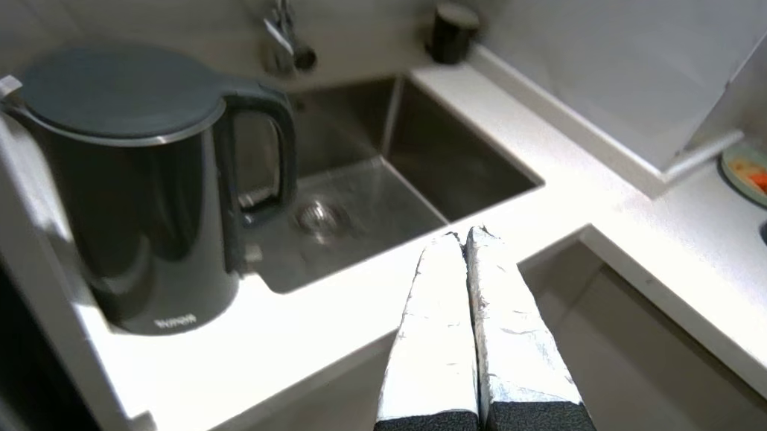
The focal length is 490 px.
Q: Turned upside down by a half turn, would the image show the handle in its left half?
A: No
Q: To crop away whatever lies beyond the handle, on the side opposite the kettle, which edge of the image would you trim, left or right?
A: Right
Q: Were the kettle exchanged with an item placed at the very middle of the picture, in which direction, right or left, would the kettle be carried?
A: Right
Q: If the camera fired its flash, would the handle catch more of that light than the drain?
A: Yes
